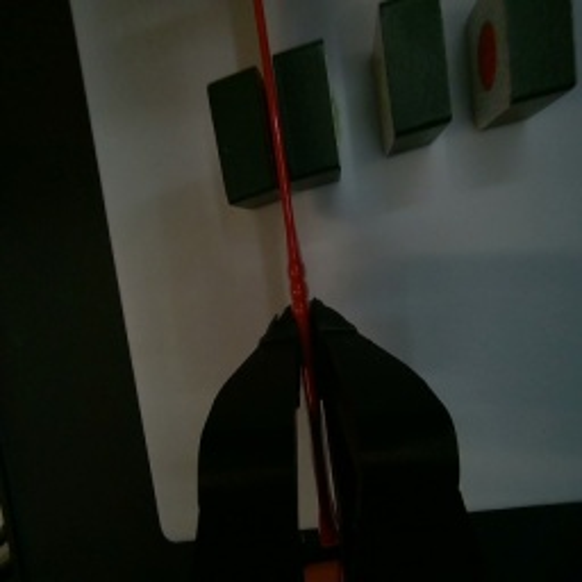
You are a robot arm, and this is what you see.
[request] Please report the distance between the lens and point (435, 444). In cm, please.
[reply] About 7.2 centimeters
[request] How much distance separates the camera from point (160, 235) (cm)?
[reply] About 19.0 centimeters
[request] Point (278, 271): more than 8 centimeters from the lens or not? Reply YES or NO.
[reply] YES
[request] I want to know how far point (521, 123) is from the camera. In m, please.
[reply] About 0.158 meters
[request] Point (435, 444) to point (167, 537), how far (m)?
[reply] About 0.191 meters
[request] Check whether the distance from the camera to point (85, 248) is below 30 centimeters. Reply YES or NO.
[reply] YES
